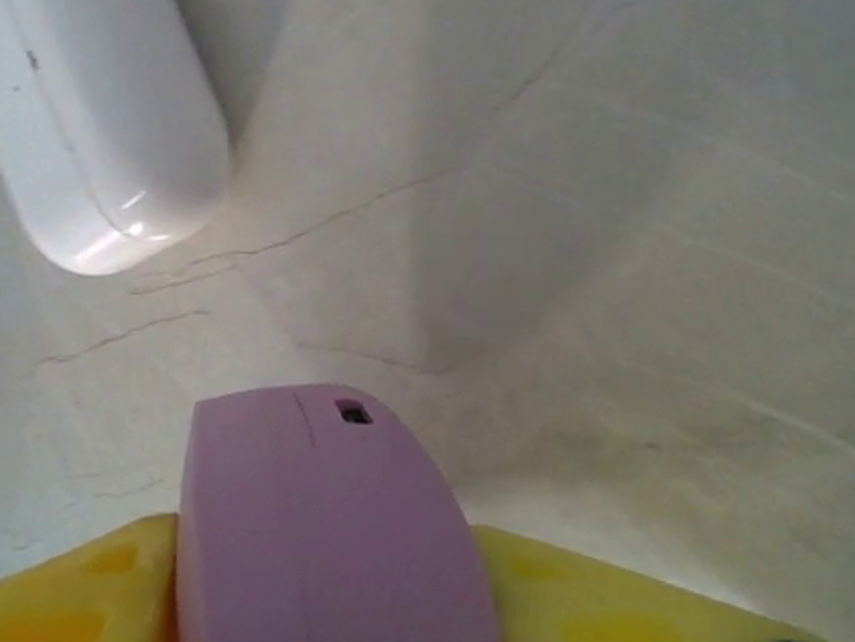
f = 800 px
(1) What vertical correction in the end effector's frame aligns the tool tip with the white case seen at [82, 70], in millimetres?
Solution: 48mm up
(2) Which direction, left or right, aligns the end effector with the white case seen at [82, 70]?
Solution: left
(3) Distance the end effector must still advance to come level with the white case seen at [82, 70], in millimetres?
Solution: 42mm
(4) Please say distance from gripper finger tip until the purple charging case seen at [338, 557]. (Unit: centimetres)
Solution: 2.5cm
